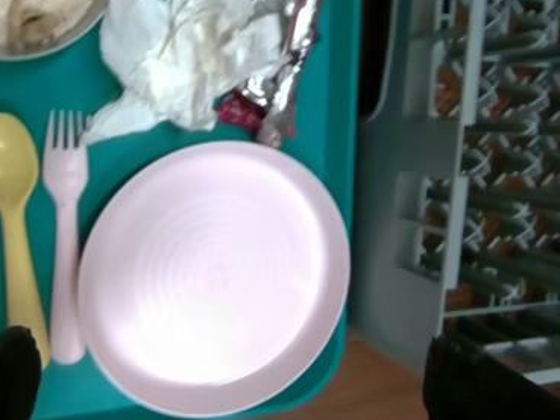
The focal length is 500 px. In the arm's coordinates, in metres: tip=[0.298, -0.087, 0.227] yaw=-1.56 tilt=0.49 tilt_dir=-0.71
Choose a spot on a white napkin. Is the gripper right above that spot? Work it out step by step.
White napkin: at (190, 43)
Going straight down, the gripper lands at: (113, 200)
Offset right in the picture ≈ 0.042 m
Offset up in the picture ≈ 0.093 m
Picture right, in the arm's axes = (cos(yaw), sin(yaw)) = (cos(-1.56), sin(-1.56)) = (0.011, -1.000)
Picture up, in the arm's axes = (-sin(yaw), cos(yaw)) = (1.000, 0.011)
Move = offset right × picture right + offset up × picture up = 0.042 × (0.011, -1.000) + 0.093 × (1.000, 0.011) = (0.093, -0.041) m
Goal = tip + move = (0.298, -0.087) + (0.093, -0.041) = (0.391, -0.128) m
Distance to move = √(0.093² + (-0.041)²) = 0.102 m
Lined up (within 0.02 m)? 0.102 ≥ 0.02, so no
